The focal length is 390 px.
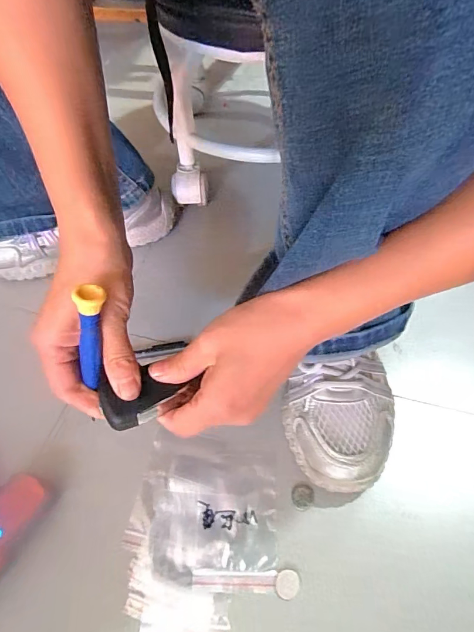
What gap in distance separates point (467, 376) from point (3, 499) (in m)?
0.50

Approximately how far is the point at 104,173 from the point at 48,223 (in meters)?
0.21

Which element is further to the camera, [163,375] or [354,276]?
[163,375]

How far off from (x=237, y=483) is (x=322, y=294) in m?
0.22

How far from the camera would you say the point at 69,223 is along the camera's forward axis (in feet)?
0.79

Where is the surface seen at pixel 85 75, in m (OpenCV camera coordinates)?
(-0.094, -0.149, 0.244)

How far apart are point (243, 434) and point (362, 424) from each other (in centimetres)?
11.6

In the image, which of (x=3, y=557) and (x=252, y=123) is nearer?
(x=3, y=557)

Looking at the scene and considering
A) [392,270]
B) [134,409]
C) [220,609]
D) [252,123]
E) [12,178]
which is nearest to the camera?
[392,270]

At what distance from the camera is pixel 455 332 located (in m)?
0.49

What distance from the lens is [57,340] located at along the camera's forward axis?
0.24m

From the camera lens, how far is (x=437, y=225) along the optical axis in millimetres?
204

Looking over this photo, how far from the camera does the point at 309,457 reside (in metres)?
0.33

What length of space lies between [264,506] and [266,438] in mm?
61

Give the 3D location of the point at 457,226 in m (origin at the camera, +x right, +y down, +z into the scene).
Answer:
(0.113, -0.046, 0.200)

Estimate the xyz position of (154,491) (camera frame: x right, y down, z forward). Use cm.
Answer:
(-7.4, 15.8, 35.1)

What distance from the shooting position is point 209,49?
0.42m

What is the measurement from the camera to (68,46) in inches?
9.14

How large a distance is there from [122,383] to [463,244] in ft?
0.69

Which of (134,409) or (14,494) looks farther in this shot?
(14,494)

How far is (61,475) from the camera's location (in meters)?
0.37

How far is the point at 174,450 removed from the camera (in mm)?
370

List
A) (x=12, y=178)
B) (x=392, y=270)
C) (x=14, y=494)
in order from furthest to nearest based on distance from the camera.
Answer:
(x=12, y=178)
(x=14, y=494)
(x=392, y=270)
